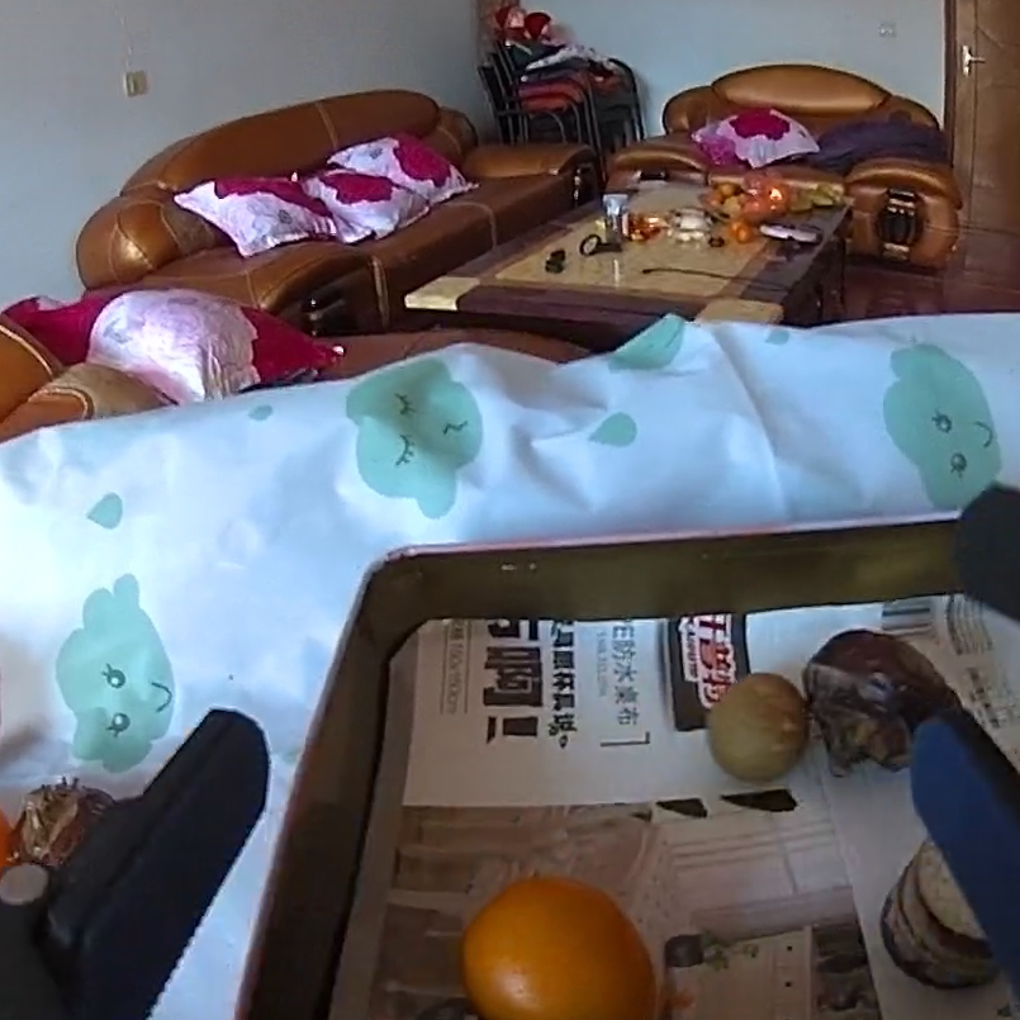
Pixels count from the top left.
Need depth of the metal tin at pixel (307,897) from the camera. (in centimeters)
13.1 cm
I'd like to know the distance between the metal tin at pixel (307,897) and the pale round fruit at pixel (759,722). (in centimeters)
11.0 cm
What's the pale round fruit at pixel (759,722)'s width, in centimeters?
2.5 cm
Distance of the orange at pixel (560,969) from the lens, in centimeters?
11.8 cm
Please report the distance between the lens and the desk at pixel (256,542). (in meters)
0.222 m
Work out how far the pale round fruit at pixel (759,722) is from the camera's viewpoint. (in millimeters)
177 mm
